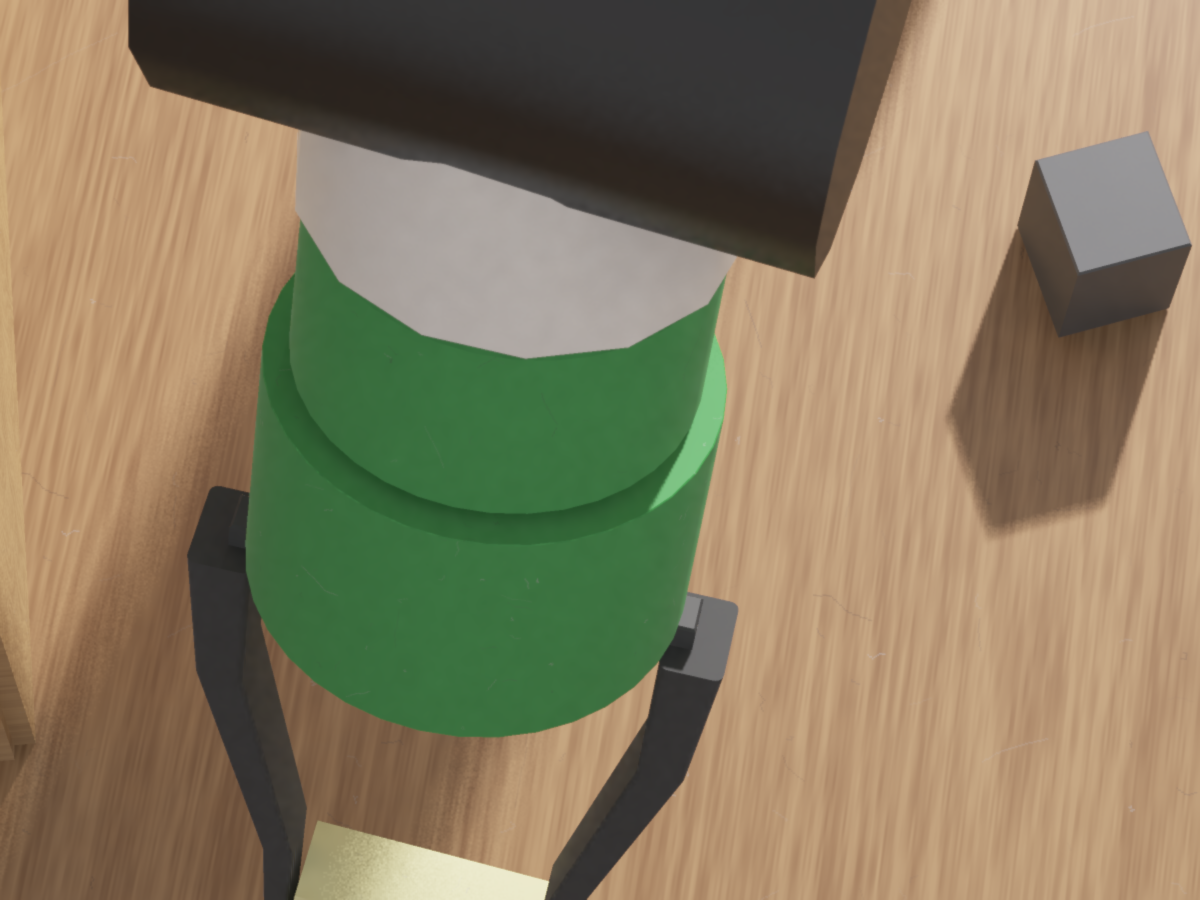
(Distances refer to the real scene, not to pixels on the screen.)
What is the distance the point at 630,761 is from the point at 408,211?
181 millimetres

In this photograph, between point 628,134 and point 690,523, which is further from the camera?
point 690,523

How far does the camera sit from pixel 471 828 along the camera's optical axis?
95.0 cm

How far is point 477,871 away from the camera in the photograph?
85.0 centimetres

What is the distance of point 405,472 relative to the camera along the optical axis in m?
0.699

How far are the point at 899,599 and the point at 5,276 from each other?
22.4 centimetres

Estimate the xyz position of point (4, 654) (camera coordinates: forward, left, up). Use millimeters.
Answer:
(898, 129, -44)

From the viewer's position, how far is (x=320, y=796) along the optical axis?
3.125 ft

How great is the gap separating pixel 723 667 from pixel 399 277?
0.133 metres

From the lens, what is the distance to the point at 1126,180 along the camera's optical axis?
0.975 meters

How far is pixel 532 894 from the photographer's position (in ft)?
2.785

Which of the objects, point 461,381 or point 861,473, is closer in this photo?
point 461,381

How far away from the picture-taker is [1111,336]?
100.0 cm

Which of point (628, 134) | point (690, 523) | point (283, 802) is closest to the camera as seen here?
point (628, 134)

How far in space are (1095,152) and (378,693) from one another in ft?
1.012

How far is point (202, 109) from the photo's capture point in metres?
1.018

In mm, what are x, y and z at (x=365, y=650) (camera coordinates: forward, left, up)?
(730, 41, -35)

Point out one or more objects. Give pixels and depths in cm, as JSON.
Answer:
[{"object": "block", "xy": [1103, 234], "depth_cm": 97.0}]
